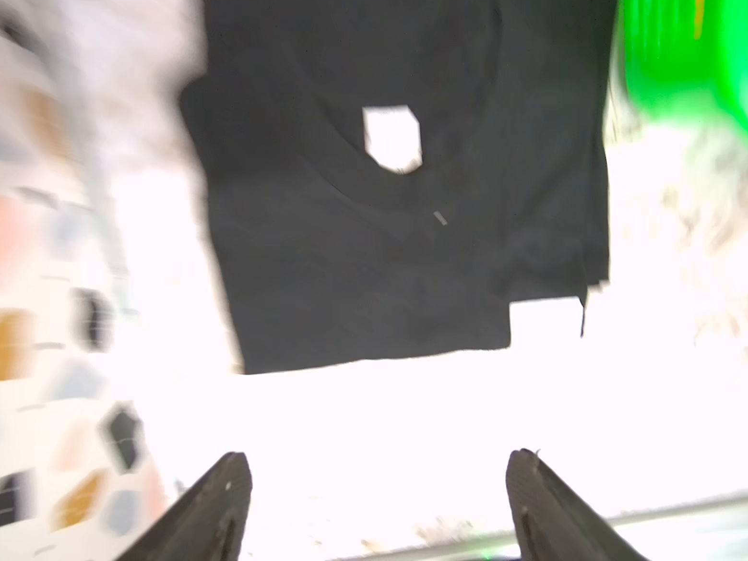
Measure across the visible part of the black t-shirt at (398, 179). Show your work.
Actual size ≈ 28.7 cm
Endpoints: (207, 179), (606, 179)
Size in pixels = 606 − 207 = 399 px
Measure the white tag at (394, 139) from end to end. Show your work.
Actual size ≈ 3.9 cm
Endpoints: (364, 142), (420, 138)
Size in pixels = √((420 − 364)² + (142 − 138)²) = 56 px
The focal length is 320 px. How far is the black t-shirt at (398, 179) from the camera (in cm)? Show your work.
Depth = focal length × actual size / size in pixels = 320 × 28.7 / 399 = 23.0 cm
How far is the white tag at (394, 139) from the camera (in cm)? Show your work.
Depth = focal length × actual size / size in pixels = 320 × 3.9 / 56 = 22.3 cm
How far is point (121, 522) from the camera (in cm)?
26.9
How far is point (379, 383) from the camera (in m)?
0.26
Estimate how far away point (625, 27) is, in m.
0.21
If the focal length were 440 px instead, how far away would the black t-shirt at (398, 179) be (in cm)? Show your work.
Depth = focal length × actual size / size in pixels = 440 × 28.7 / 399 = 31.6 cm
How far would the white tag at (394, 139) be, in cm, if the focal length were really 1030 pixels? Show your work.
Depth = focal length × actual size / size in pixels = 1030 × 3.9 / 56 = 71.7 cm
